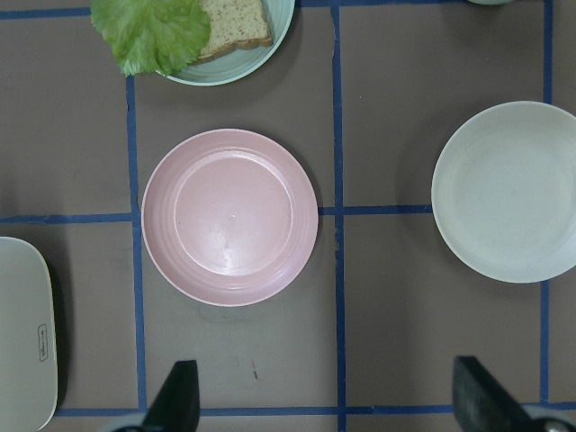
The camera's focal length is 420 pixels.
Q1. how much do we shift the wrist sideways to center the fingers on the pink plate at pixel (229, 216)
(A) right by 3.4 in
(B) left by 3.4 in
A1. (B) left by 3.4 in

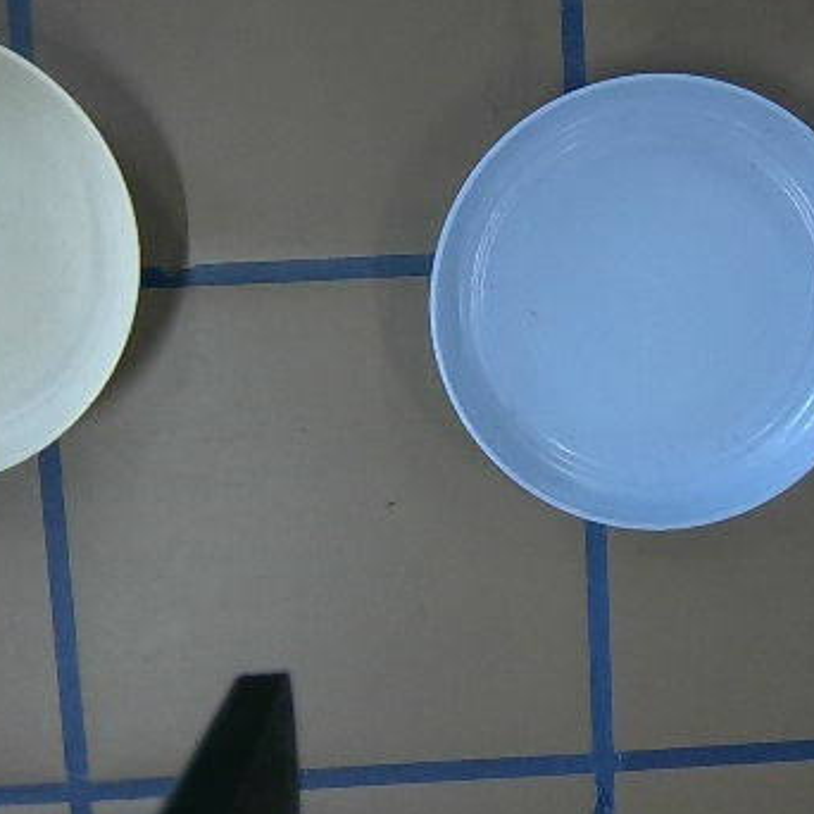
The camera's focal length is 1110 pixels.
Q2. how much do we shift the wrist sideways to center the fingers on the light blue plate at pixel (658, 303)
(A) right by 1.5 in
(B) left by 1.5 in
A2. (A) right by 1.5 in

